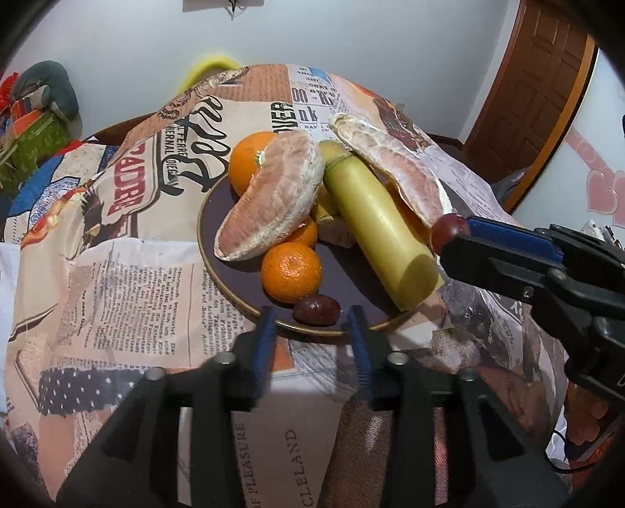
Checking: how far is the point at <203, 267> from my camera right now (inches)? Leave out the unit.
6.1

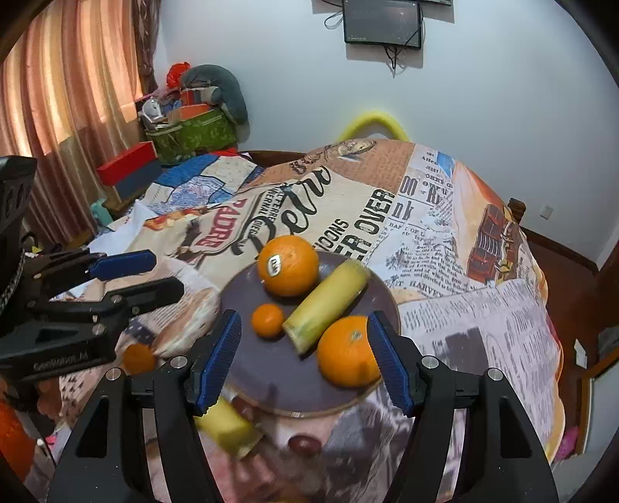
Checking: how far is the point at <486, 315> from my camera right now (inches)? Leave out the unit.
8.8

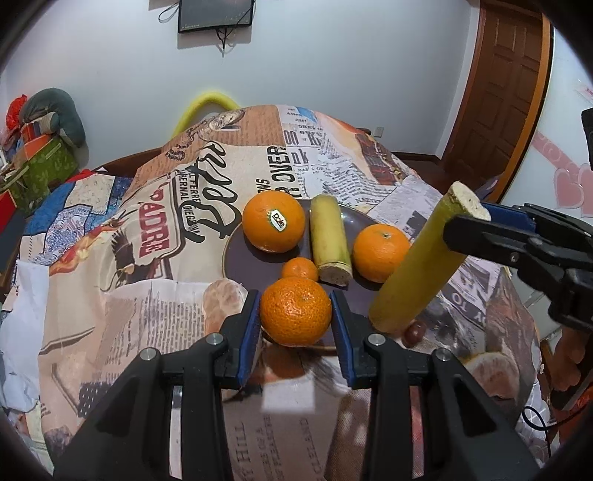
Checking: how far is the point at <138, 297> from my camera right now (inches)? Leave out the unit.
6.7

